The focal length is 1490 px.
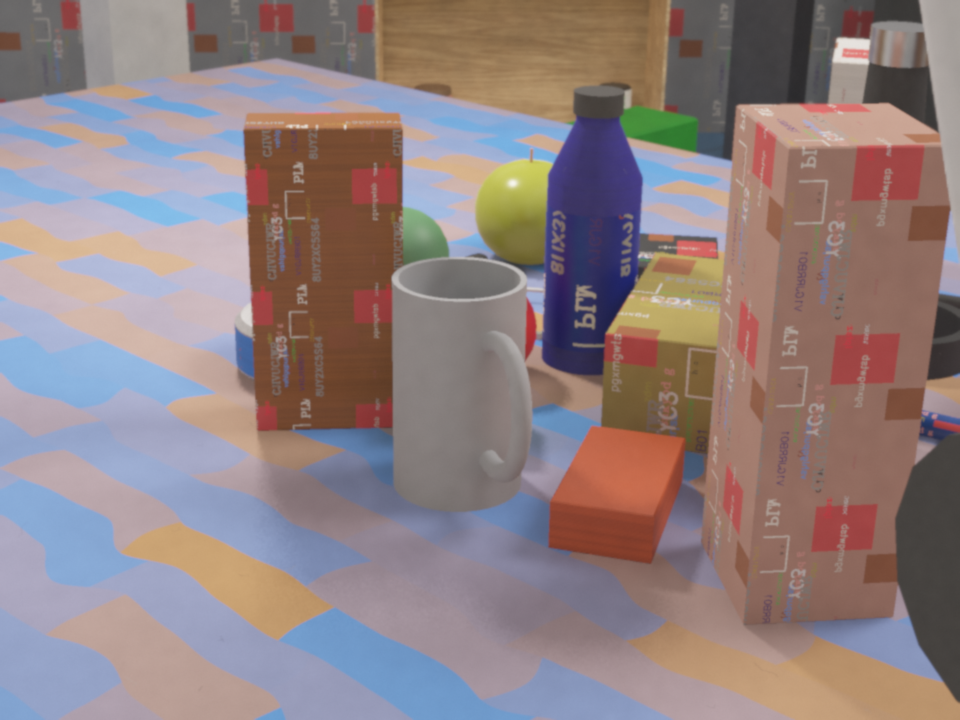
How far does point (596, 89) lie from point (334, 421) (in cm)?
24.9

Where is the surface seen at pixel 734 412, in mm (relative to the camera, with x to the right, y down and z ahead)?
(112, 23, 657)

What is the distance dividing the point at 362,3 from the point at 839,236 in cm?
384.3

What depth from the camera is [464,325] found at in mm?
709

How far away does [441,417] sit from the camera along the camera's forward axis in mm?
728

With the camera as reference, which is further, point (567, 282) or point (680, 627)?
point (567, 282)

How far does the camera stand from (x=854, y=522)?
0.640m

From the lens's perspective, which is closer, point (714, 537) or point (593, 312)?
point (714, 537)

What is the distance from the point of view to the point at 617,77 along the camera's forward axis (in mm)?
3036

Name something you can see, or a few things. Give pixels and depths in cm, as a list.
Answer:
- mug (459,383): 72.0 cm
- box (323,266): 79.7 cm

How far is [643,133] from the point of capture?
2.237 meters

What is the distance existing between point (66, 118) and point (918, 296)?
3.645 feet

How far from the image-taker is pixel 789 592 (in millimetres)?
649

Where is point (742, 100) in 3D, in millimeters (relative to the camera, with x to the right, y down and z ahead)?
(663, -655, 3770)

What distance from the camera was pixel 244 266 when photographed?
109.3 cm

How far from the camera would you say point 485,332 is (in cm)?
71.3

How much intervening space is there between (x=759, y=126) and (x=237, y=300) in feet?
1.659

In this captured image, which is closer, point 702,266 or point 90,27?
point 702,266
